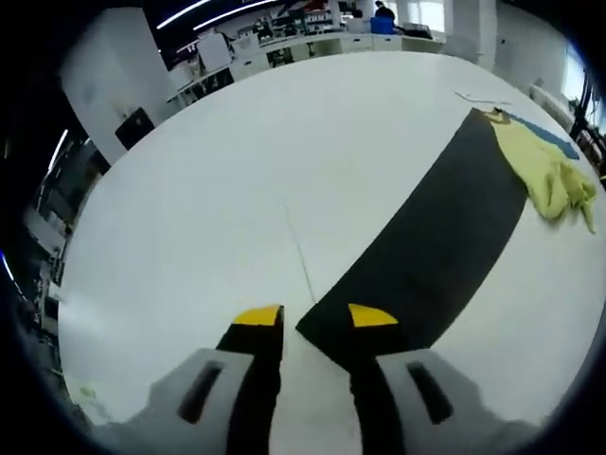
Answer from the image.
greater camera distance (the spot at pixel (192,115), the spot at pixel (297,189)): spot at pixel (192,115)
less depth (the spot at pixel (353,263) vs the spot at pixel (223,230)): spot at pixel (353,263)
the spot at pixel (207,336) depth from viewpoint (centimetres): 14
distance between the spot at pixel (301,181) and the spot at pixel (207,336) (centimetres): 19
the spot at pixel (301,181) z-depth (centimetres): 22
